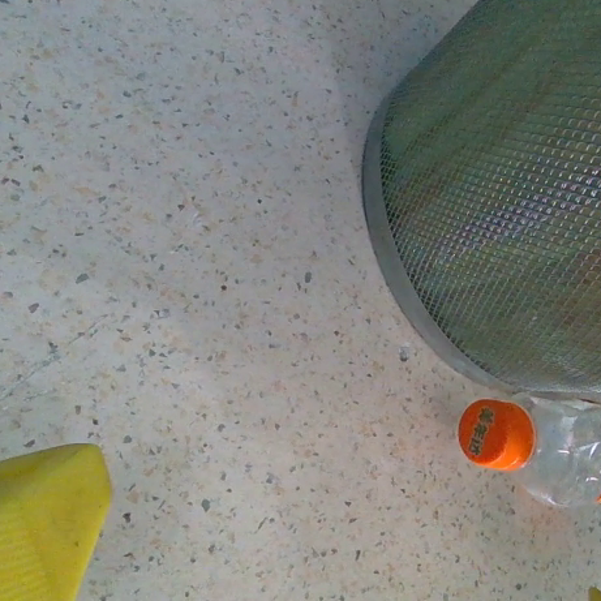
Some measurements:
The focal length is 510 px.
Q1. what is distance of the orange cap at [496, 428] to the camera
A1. I'd estimate 224 mm.

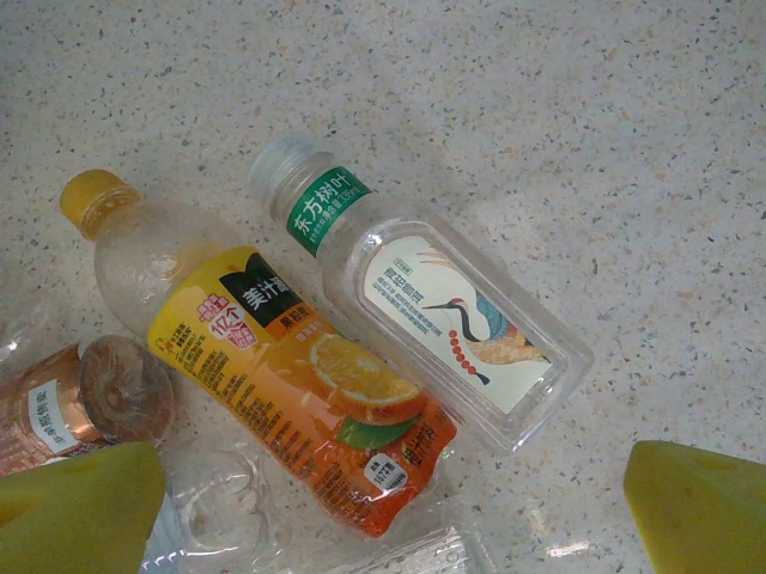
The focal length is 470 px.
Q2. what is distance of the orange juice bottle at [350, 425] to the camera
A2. I'd estimate 175 mm.

